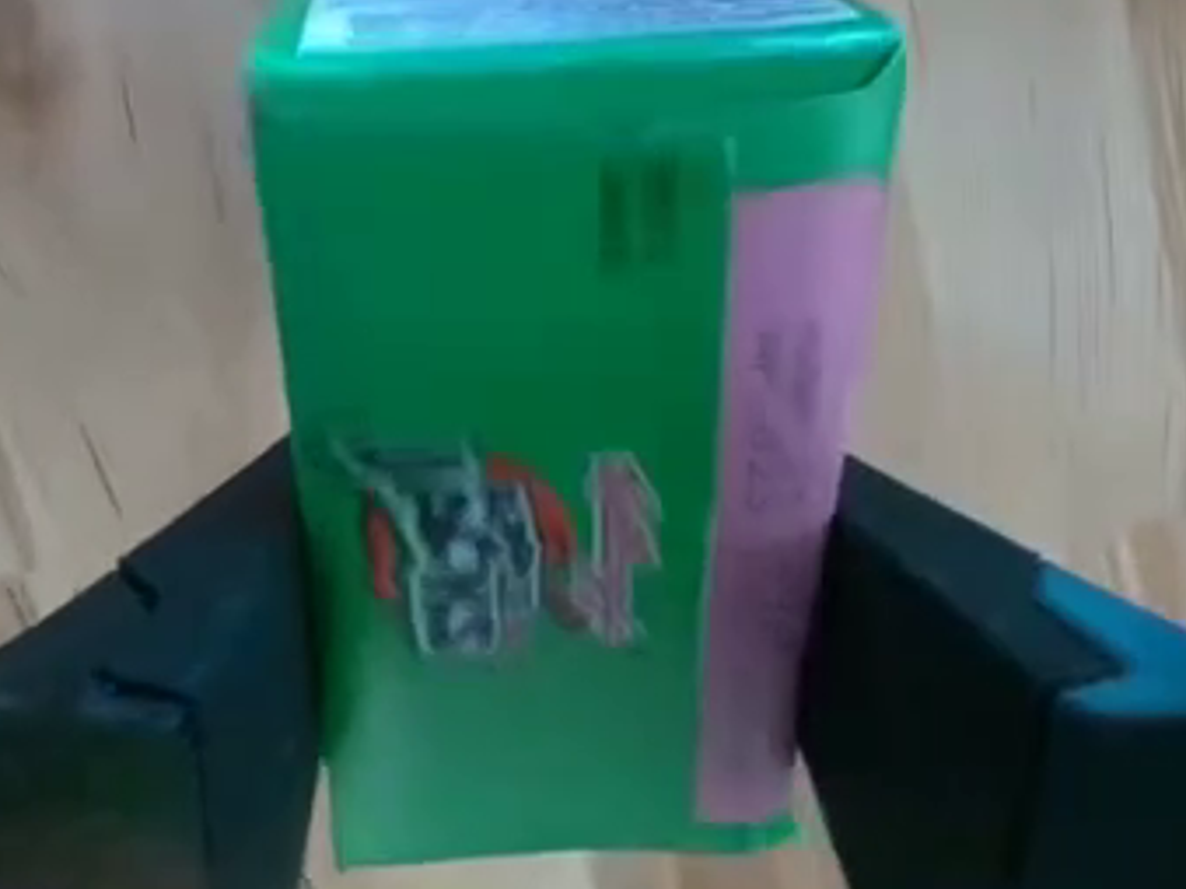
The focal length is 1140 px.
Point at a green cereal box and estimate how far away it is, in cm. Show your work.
Position in the image: (572, 362)
Endpoints: (285, 378), (862, 356)
Apparent span = √((862 - 285)² + (378 - 356)²) = 577 px
True span ≈ 4.0 cm
Depth = focal length × true span / apparent span = 1140 × 4.0 / 577 = 7.9 cm
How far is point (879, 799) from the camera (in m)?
0.08
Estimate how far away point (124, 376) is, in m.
0.21
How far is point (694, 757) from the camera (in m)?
0.09
